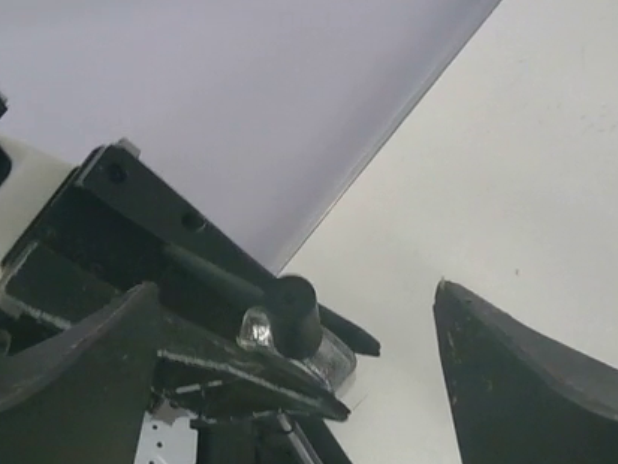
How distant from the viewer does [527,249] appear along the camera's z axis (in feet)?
2.016

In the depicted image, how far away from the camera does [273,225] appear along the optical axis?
895 millimetres

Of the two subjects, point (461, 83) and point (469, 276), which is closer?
point (469, 276)

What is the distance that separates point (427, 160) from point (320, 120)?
173 millimetres

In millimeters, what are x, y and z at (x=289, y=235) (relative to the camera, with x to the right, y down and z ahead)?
(-31, 6, 919)

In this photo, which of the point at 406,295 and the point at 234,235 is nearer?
the point at 406,295

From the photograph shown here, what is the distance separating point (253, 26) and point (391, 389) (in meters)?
0.469

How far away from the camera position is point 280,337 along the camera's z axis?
19.1 cm

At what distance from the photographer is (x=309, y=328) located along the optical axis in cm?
19.0

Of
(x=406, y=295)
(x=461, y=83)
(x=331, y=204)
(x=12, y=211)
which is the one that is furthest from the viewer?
(x=331, y=204)

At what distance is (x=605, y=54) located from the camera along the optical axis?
657 mm

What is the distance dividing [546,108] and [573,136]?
2.27 inches

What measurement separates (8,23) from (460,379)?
2.109ft

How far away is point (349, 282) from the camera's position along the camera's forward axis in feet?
2.488

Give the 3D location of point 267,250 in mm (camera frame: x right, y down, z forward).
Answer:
(-66, 29, 914)

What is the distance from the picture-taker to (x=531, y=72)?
2.341 feet

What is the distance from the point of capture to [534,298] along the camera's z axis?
587 millimetres

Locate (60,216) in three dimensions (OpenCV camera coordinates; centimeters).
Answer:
(-9.0, -0.6, 20.9)

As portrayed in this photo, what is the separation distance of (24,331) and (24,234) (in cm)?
11.5

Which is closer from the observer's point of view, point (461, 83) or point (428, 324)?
point (428, 324)

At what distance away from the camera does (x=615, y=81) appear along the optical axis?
2.082 feet

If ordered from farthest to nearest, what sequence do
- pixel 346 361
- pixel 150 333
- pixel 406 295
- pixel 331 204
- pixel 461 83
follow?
pixel 331 204 > pixel 461 83 > pixel 406 295 > pixel 346 361 > pixel 150 333

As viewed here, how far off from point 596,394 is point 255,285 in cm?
14.1
